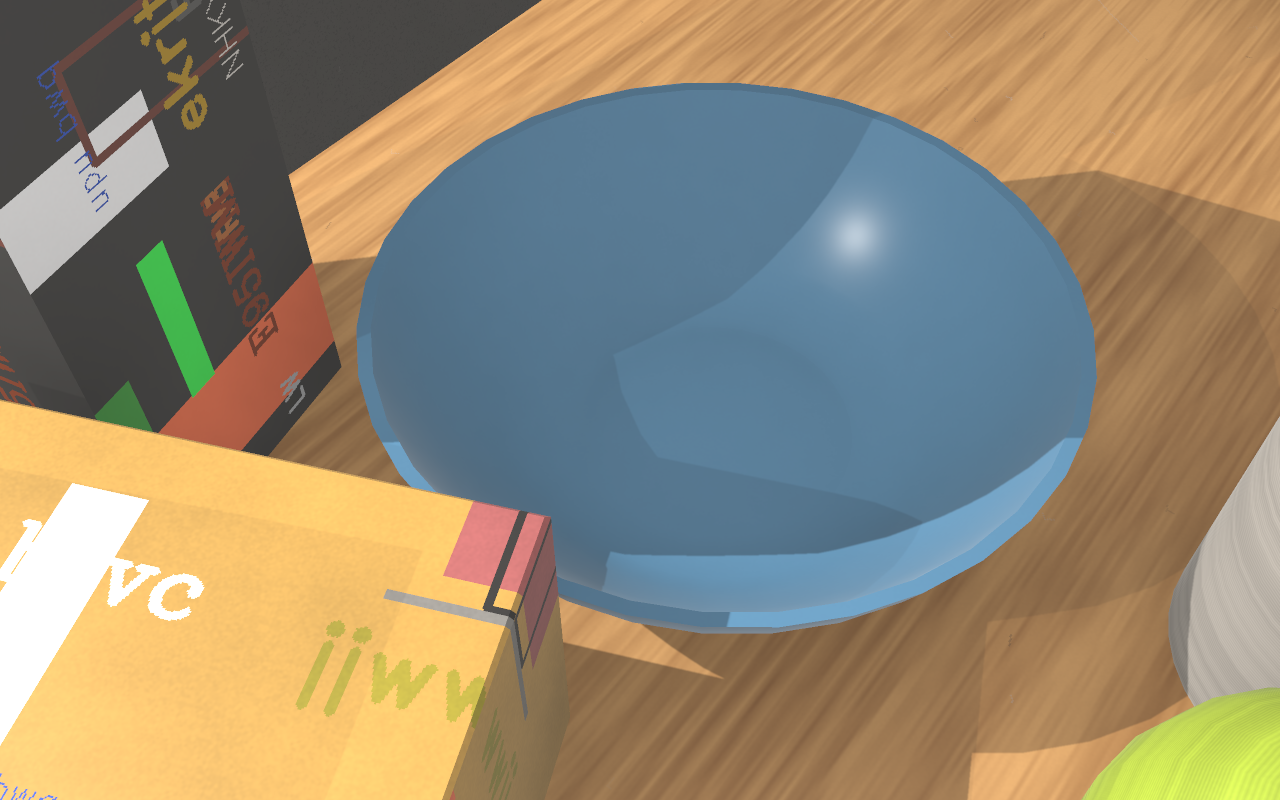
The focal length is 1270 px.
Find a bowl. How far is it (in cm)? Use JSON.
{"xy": [731, 352], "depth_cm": 31.7}
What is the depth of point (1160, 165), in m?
0.37
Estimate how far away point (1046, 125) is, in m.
0.38
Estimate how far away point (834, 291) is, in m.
0.32
